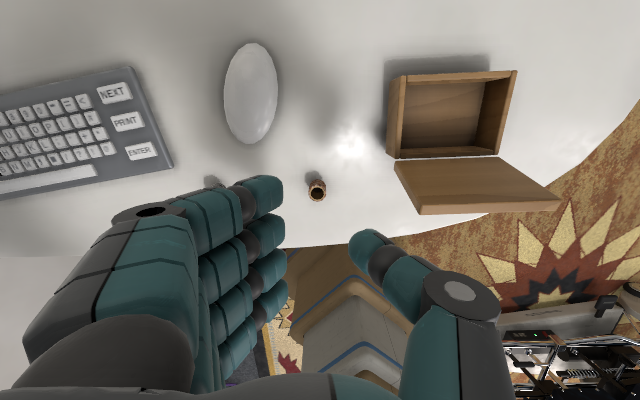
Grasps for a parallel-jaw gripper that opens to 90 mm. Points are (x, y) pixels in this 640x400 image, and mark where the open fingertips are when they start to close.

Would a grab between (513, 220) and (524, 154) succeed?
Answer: Yes

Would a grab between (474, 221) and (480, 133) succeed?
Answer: Yes

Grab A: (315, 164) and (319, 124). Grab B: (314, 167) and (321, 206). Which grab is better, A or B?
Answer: B

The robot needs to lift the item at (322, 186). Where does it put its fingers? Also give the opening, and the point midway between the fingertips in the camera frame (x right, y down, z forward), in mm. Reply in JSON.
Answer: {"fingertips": [[300, 186], [333, 188]], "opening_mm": 42, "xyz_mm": [-3, -16, 290]}

